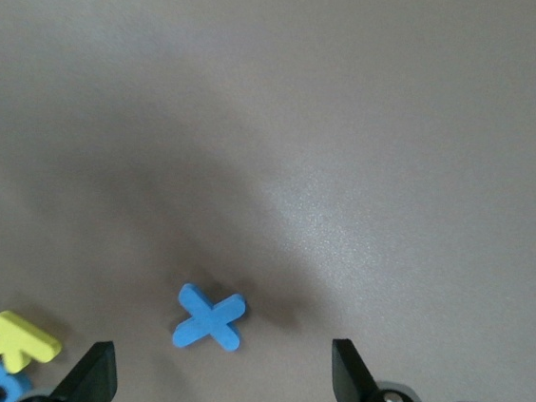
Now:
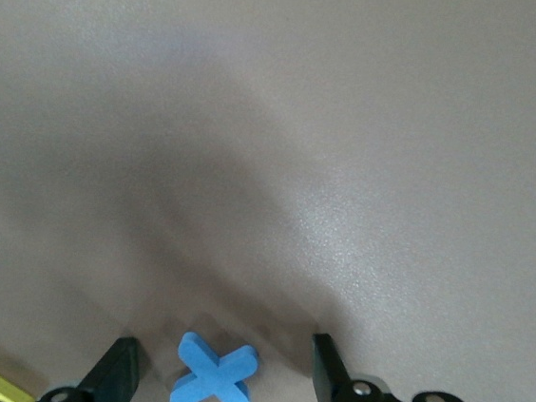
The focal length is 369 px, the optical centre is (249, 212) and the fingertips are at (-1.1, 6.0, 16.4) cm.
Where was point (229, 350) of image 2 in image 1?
[222, 297]
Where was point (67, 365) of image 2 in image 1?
[85, 314]
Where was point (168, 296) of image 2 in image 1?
[170, 254]
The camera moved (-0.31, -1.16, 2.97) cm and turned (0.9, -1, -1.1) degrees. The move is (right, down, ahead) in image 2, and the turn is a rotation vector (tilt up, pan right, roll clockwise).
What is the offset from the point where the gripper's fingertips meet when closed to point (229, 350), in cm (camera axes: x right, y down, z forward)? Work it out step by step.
Match in image 1: (222, 297)
Lens distortion: small
Without the rotation = (222, 297) rotated by (-0.9, 1, 1.1) degrees = (227, 303)
Parallax in y = 303 - 350 = -47 px
Pixels from centre = 303 - 212 = 91 px
Depth = (focal length * move down - pixels from centre * move ahead) / parallax = (369 * (-1.16) - 91 * 2.97) / (-47) = (-428.04 - 270.27) / (-47) = -698.31 / (-47) = 14.9 cm
Right of the camera = (x - centre x) * depth / focal length = (229 - 249) * 14.9 / 369 = -0.8 cm
Down from the camera = (y - centre y) * depth / focal length = (350 - 212) * 14.9 / 369 = 5.6 cm
From the fingertips = (right, down, depth) - fingertips = (-0.8, 5.6, 14.9) - (-1.1, 6.0, 16.4) = (0.3, -0.4, -1.5) cm
Is that point where the fingertips would close? yes
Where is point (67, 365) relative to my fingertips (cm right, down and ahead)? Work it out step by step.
Match in image 1: (85, 314)
Lens distortion: small
Without the rotation = (85, 314) rotated by (-0.9, 1, 1.1) degrees = (90, 316)
Parallax in y = 316 - 365 = -49 px
Pixels from centre = 316 - 212 = 104 px
Depth = (focal length * move down - pixels from centre * move ahead) / parallax = (369 * (-1.16) - 104 * 2.97) / (-49) = (-428.04 - 308.88) / (-49) = -736.92 / (-49) = 15.0 cm
Right of the camera = (x - centre x) * depth / focal length = (67 - 249) * 15.0 / 369 = -7.4 cm
Down from the camera = (y - centre y) * depth / focal length = (365 - 212) * 15.0 / 369 = 6.2 cm
From the fingertips = (right, down, depth) - fingertips = (-7.4, 6.2, 15.0) - (-1.1, 6.0, 16.4) = (-6.3, 0.2, -1.4) cm
Is that point where the fingertips would close? no
